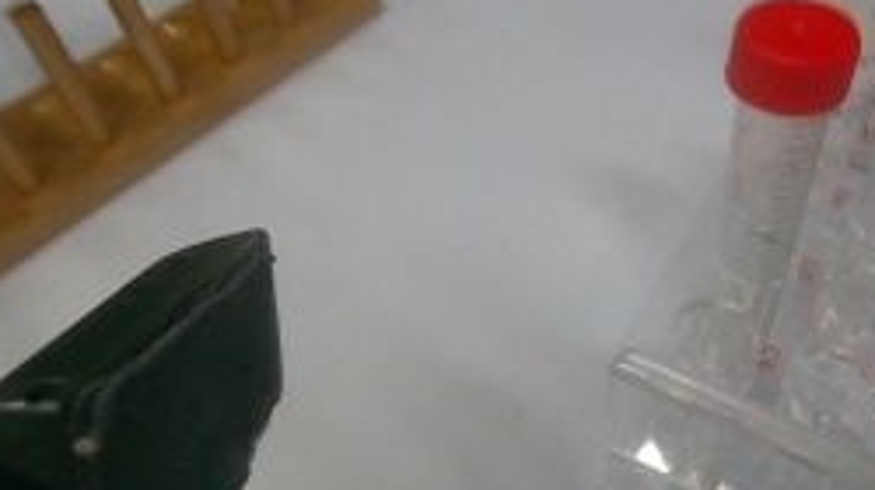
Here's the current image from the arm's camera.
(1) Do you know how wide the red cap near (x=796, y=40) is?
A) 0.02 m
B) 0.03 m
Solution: A
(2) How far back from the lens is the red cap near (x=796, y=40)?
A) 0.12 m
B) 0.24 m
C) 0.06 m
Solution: A
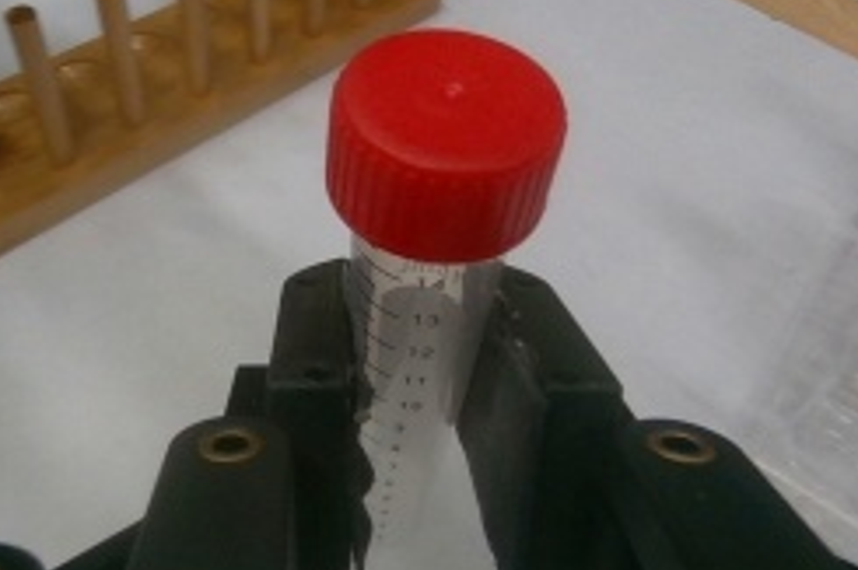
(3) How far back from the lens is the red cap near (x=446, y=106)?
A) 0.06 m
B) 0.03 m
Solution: A
